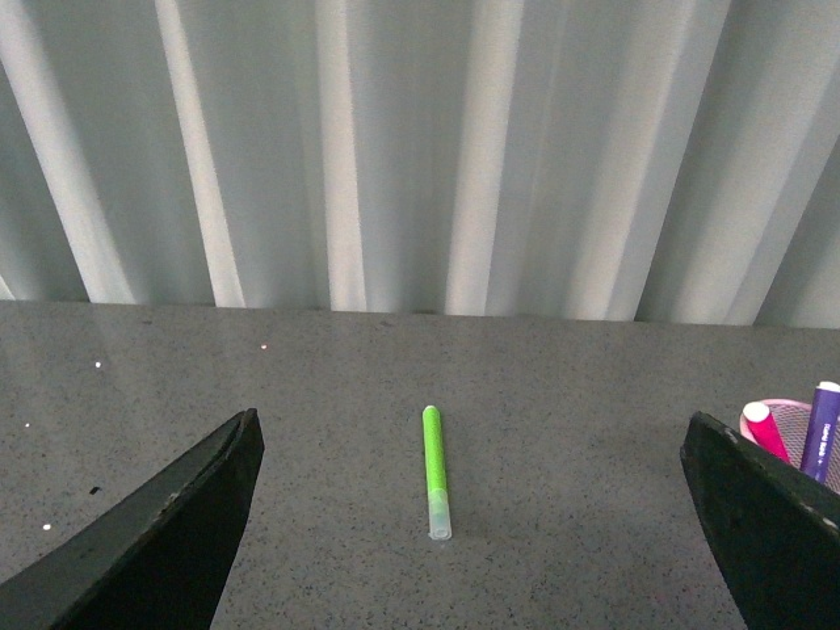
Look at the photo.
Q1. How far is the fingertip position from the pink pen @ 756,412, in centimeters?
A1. 37.3cm.

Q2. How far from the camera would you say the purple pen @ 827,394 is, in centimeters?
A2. 35.5cm.

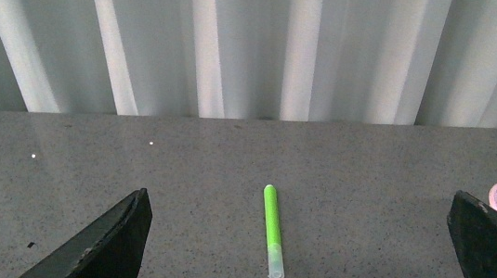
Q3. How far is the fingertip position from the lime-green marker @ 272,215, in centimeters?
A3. 35.8cm.

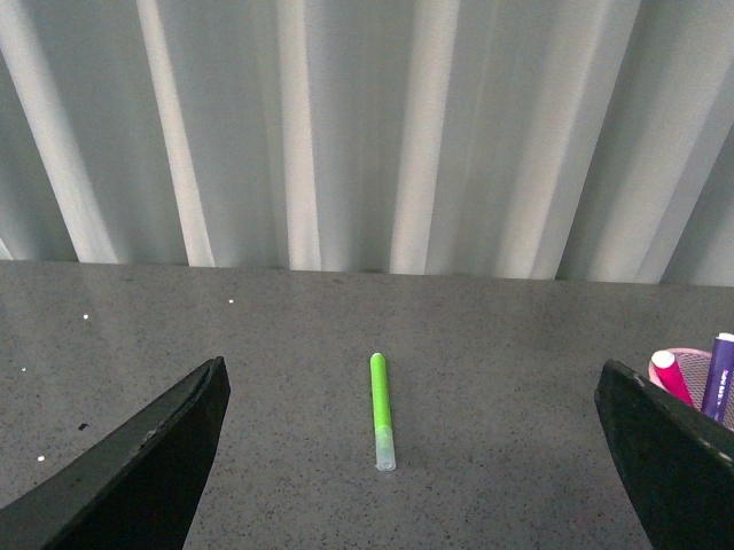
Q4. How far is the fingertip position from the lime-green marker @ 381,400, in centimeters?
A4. 35.0cm.

